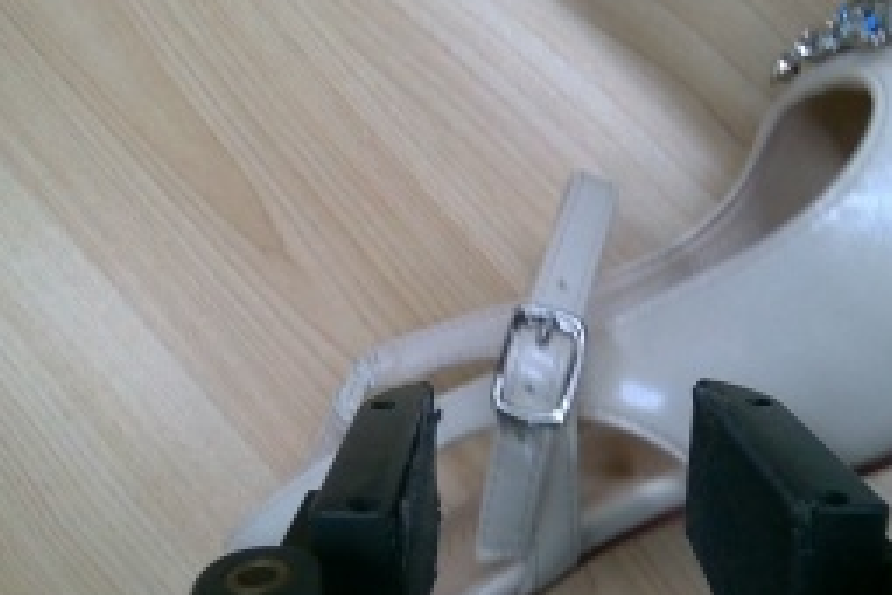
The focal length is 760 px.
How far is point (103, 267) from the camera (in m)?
0.199
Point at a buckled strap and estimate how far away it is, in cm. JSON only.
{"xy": [533, 502], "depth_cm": 12.9}
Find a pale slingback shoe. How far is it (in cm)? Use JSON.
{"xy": [851, 292], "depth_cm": 13.8}
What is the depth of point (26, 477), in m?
0.194
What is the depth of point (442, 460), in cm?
19.2
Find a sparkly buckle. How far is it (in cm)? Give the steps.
Pixel: (536, 376)
Opposite edges: (503, 358), (577, 376)
Size in the image = √((577 − 503)² + (376 − 358)²) = 76 px
Real size ≈ 1.3 cm
Distance = focal length × real size ÷ size in the image = 760 × 1.3 ÷ 76 = 13.0 cm
